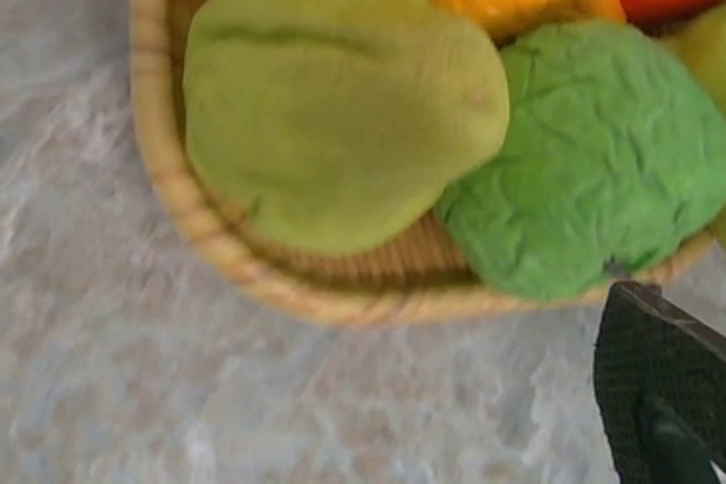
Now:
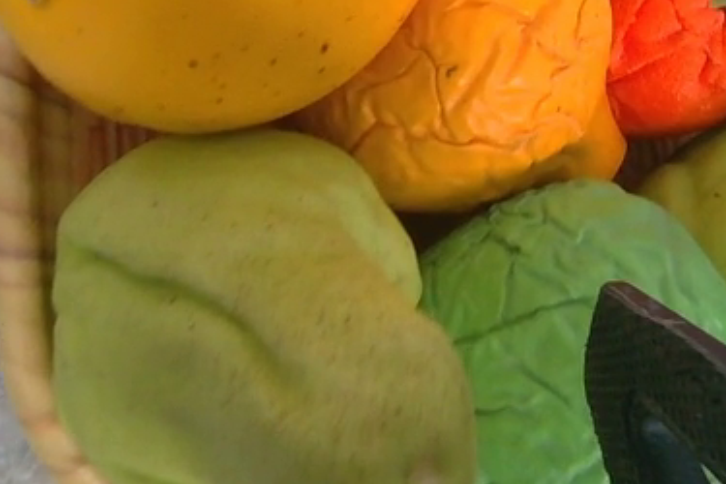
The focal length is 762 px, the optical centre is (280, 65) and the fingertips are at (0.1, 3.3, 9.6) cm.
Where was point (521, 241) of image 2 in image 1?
[540, 45]
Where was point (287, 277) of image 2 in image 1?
[376, 8]
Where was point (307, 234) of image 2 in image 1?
out of view
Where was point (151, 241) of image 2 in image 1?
[273, 7]
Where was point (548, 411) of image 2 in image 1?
[559, 151]
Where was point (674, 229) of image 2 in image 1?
[660, 48]
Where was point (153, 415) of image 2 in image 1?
[272, 122]
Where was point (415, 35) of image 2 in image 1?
out of view
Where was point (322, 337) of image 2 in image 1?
[405, 26]
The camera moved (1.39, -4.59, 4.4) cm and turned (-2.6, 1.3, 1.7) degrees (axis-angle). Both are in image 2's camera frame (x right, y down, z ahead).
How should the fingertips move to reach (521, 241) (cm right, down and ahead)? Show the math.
Same point in image 1: (540, 45)
Lens distortion: small
Without the rotation = (540, 45) rotated by (2.6, -1.3, -1.7) degrees = (520, 3)
Shift in y = 3 - 241 = -238 px
Pixels from centre = 3 - 65 = -62 px
Depth = (focal length * move down - pixels from centre * move ahead) / shift = (762 * (-4.59) - (-62) * 4.4) / (-238) = (-3497.58 - (-272.8)) / (-238) = -3224.78 / (-238) = 13.5 cm
Right of the camera = (x - centre x) * depth / focal length = (521 - 280) * 13.5 / 762 = 4.3 cm
Down from the camera = (y - centre y) * depth / focal length = (241 - 65) * 13.5 / 762 = 3.1 cm
From the fingertips = (right, down, depth) - fingertips = (4.3, 3.1, 13.5) - (0.1, 3.3, 9.6) = (4.2, -0.2, 3.9) cm
Between the fingers? no
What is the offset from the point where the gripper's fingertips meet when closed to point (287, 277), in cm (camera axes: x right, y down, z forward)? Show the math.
Same point in image 1: (376, 8)
Lens distortion: small
Without the rotation = (376, 8) rotated by (2.6, -1.3, -1.7) degrees = (357, -29)
Shift in y = -29 - 277 = -306 px
Pixels from centre = -29 - 65 = -94 px
Depth = (focal length * move down - pixels from centre * move ahead) / shift = (762 * (-4.59) - (-94) * 4.4) / (-306) = (-3497.58 - (-413.6)) / (-306) = -3083.98 / (-306) = 10.1 cm
Right of the camera = (x - centre x) * depth / focal length = (287 - 280) * 10.1 / 762 = 0.1 cm
Down from the camera = (y - centre y) * depth / focal length = (277 - 65) * 10.1 / 762 = 2.8 cm
From the fingertips = (right, down, depth) - fingertips = (0.1, 2.8, 10.1) - (0.1, 3.3, 9.6) = (0.0, -0.5, 0.5) cm
Between the fingers? maybe
